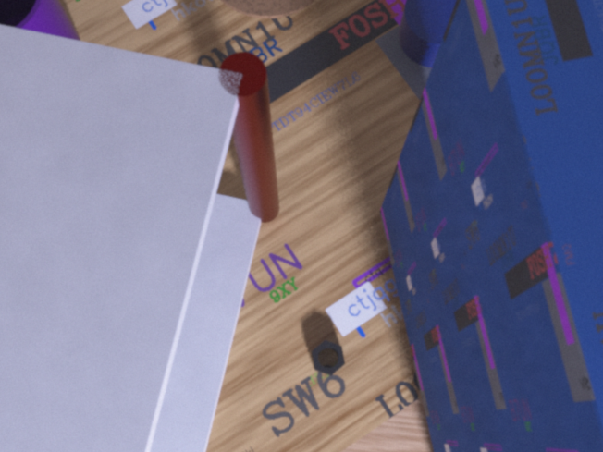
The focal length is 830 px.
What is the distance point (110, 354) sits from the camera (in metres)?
0.317

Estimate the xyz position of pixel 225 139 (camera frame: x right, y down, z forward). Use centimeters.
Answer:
(-3.1, -3.5, 33.8)

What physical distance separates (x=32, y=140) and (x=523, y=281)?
0.658 ft

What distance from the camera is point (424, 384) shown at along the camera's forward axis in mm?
505

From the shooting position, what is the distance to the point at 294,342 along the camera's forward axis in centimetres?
53.3

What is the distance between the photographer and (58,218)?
0.330 meters

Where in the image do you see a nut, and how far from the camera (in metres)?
[339,358], 0.521 metres

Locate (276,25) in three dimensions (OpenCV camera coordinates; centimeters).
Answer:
(-1.8, -14.1, 58.6)

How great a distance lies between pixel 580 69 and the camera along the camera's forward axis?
248 mm

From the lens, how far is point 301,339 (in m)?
0.534

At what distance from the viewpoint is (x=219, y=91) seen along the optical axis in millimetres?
343

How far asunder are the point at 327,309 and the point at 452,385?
0.138m

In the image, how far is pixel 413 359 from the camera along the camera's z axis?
1.727 feet

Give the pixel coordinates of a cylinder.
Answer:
(427, 18)
